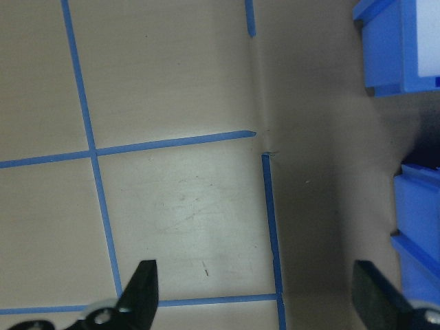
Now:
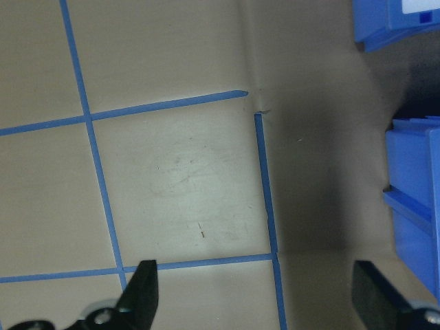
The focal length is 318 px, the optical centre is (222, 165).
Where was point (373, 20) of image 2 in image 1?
[386, 73]
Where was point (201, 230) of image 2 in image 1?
[205, 268]
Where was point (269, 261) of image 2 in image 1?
[274, 301]
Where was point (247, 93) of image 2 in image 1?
[255, 133]
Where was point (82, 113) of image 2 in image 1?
[87, 148]
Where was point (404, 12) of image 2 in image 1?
[420, 75]
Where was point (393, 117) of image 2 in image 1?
[402, 162]
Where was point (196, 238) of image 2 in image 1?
[200, 276]
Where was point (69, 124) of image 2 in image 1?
[73, 158]
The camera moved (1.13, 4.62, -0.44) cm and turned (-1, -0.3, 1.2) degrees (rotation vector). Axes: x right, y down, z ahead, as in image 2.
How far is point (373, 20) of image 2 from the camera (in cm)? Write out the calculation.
Same point in image 1: (386, 73)
Lens distortion: small
Without the rotation = (386, 73) rotated by (1, 0.3, -1.2) degrees = (387, 63)
Shift in y = 63 - 20 = 43 px
Pixels from centre = 63 - 165 = -102 px
Depth = (focal length * move down - pixels from centre * move ahead) / shift = (318 * 4.62 - (-102) * (-0.44)) / 43 = (1469.16 - 44.88) / 43 = 1424.28 / 43 = 33.1 cm
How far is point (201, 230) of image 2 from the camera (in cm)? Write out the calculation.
Same point in image 1: (205, 268)
Lens distortion: small
Without the rotation = (205, 268) rotated by (1, 0.3, -1.2) degrees = (209, 262)
Shift in y = 262 - 230 = 32 px
Pixels from centre = 262 - 165 = 97 px
Depth = (focal length * move down - pixels from centre * move ahead) / shift = (318 * 4.62 - 97 * (-0.44)) / 32 = (1469.16 - (-42.68)) / 32 = 1511.84 / 32 = 47.2 cm
